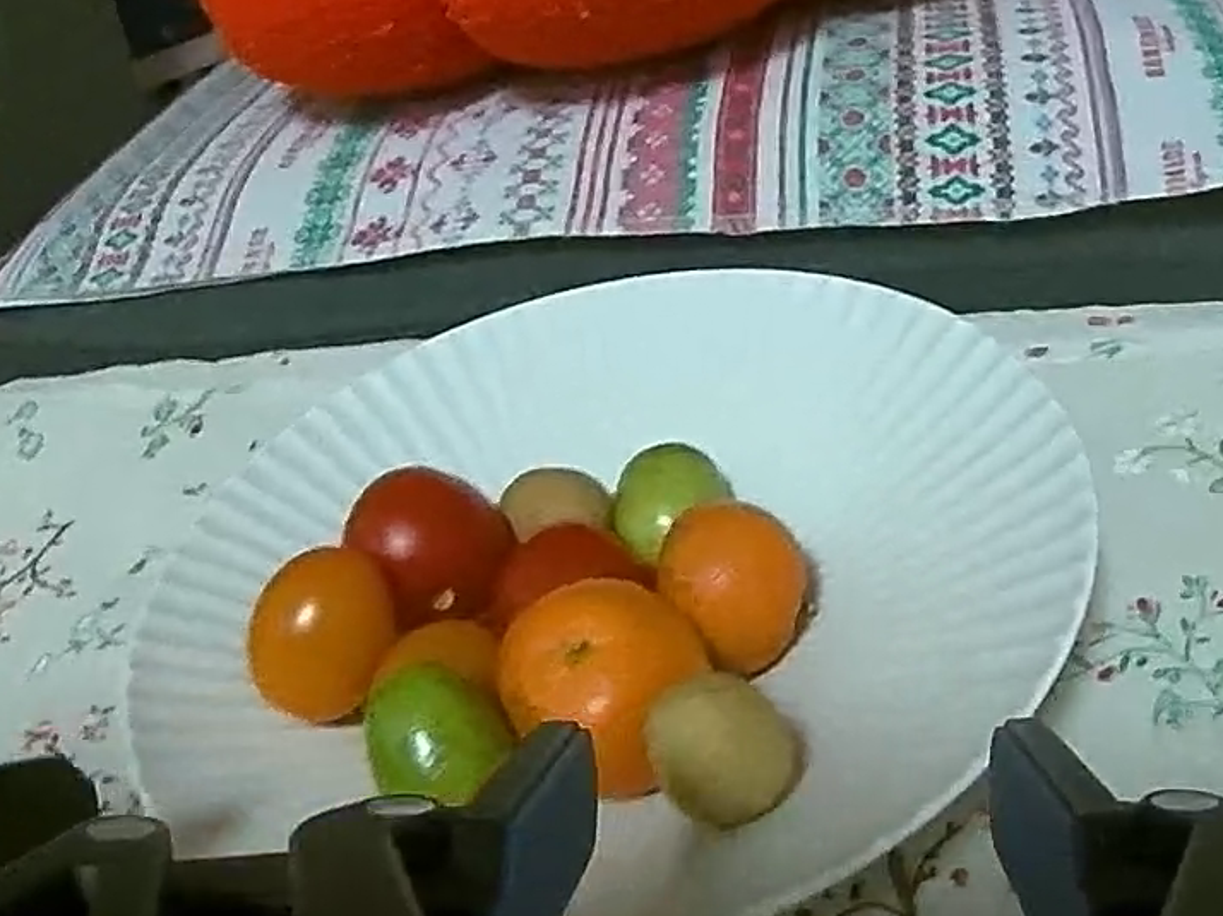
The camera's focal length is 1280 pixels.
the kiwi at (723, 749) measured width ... 28 mm.
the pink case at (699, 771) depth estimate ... Pink case not found.
